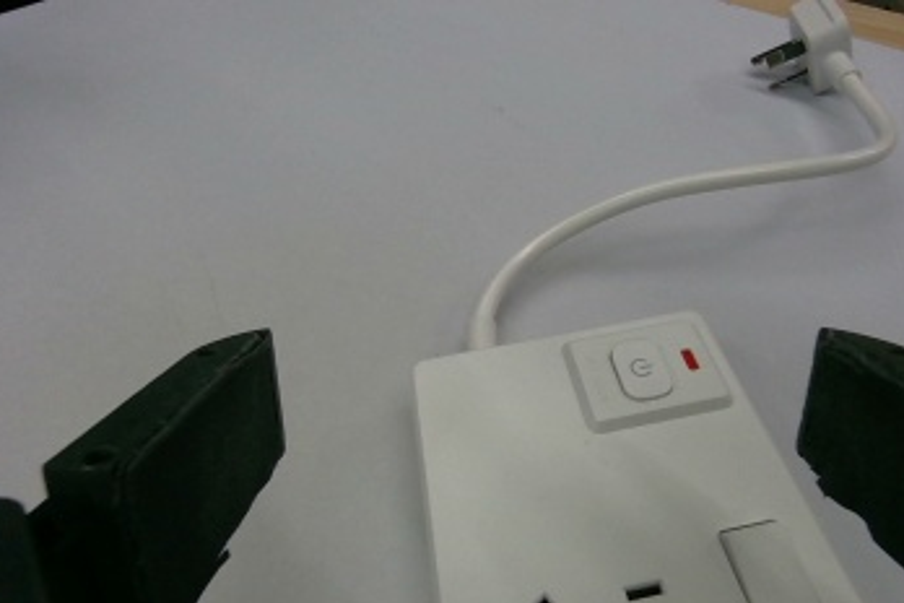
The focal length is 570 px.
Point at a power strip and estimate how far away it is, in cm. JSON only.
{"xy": [622, 515], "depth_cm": 12.7}
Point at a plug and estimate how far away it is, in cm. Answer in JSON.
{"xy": [816, 50], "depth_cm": 24.9}
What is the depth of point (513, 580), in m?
0.120
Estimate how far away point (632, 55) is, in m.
0.305
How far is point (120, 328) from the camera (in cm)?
20.6
